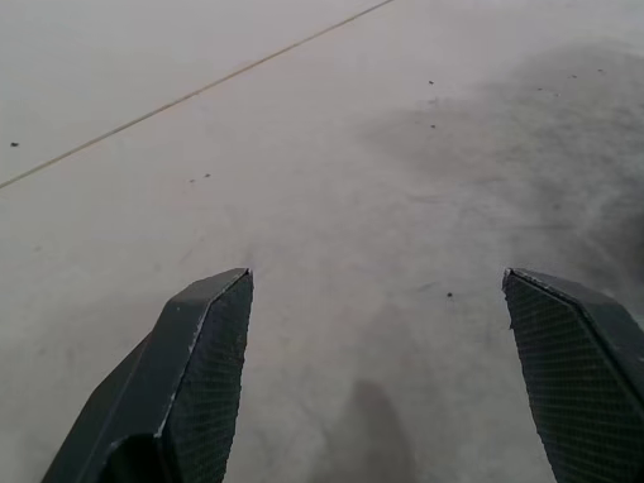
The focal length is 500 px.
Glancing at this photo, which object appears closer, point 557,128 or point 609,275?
point 609,275

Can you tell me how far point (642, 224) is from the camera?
159 millimetres

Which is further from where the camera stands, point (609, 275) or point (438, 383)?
point (609, 275)

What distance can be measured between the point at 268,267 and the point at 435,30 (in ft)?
0.711

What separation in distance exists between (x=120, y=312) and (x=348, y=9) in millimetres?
273

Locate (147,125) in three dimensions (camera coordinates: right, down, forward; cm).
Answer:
(-7.3, -4.8, 20.9)

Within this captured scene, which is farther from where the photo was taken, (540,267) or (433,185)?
(433,185)

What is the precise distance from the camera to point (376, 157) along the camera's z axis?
19.1 cm

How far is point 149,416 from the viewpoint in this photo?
59mm

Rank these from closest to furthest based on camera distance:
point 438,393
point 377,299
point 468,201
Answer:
1. point 438,393
2. point 377,299
3. point 468,201

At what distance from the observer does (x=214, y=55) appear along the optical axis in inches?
10.61

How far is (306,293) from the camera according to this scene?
0.137 m

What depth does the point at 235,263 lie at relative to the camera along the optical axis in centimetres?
14.6

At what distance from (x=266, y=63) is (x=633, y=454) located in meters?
0.240

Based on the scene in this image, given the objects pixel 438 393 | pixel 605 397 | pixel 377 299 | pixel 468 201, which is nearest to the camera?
pixel 605 397

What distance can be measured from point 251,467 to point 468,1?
1.115 ft

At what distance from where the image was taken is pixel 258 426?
0.102 meters

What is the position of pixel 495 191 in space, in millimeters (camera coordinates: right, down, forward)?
(61, -18, 174)

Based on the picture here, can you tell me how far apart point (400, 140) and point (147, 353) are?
0.152 metres

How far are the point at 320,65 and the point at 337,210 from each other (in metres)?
0.120

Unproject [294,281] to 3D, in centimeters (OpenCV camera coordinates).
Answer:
(-0.8, 1.1, 14.1)

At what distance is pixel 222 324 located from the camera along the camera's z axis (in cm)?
9.0

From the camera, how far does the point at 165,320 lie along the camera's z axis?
3.06 inches
